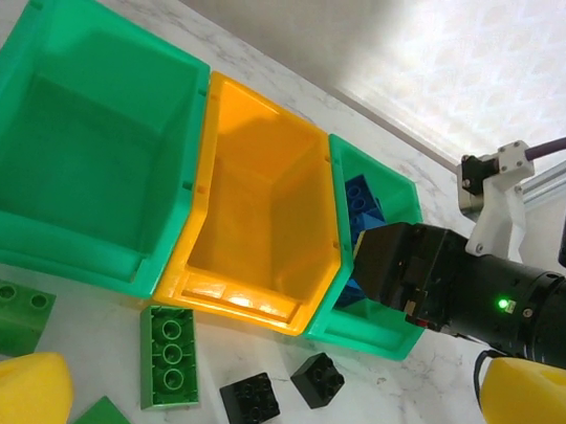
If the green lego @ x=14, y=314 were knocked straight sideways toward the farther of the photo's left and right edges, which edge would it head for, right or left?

right

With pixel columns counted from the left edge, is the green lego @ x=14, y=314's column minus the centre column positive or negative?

negative

